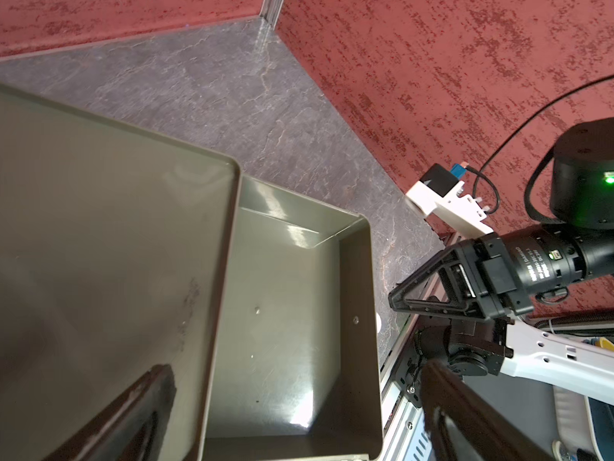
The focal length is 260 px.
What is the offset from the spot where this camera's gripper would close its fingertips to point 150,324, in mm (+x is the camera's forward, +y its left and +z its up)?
(56, 90, -3)

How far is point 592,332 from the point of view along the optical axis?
59.0 centimetres

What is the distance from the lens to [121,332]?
0.144m

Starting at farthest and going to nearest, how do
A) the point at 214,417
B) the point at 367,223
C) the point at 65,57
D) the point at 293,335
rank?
the point at 65,57 → the point at 367,223 → the point at 293,335 → the point at 214,417

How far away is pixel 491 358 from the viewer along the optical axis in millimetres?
371

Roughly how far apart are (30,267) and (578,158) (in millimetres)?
362

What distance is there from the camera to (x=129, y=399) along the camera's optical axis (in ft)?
0.236

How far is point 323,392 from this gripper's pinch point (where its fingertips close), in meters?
0.182

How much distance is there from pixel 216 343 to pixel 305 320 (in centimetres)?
12.1

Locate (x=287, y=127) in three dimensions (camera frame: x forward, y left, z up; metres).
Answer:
(0.549, 0.044, 0.205)

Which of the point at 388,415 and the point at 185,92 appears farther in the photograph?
the point at 185,92

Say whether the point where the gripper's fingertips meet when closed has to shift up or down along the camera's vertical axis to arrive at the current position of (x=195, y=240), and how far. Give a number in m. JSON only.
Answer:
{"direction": "up", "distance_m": 0.043}

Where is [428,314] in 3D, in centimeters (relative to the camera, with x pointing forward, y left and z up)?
(25.5, -11.6, -7.5)

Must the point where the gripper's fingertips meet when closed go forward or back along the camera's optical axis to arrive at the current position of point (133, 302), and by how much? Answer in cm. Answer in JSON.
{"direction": "forward", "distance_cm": 5.6}

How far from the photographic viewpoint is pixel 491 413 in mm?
71

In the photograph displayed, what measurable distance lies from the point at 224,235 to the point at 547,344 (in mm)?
436

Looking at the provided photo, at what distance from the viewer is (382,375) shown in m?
0.452

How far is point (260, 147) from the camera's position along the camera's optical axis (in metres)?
0.499

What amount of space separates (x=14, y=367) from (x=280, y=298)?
0.593ft

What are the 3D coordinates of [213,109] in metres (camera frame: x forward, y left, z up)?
(0.481, 0.177, 0.215)

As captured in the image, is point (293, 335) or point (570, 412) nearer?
point (293, 335)

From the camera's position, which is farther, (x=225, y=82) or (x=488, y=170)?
(x=488, y=170)

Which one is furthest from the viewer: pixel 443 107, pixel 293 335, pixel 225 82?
pixel 443 107

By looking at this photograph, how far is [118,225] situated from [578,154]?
0.328m

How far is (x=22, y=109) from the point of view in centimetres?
15.8

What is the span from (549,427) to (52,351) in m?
0.870

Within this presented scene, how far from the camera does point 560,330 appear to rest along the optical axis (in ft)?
2.067
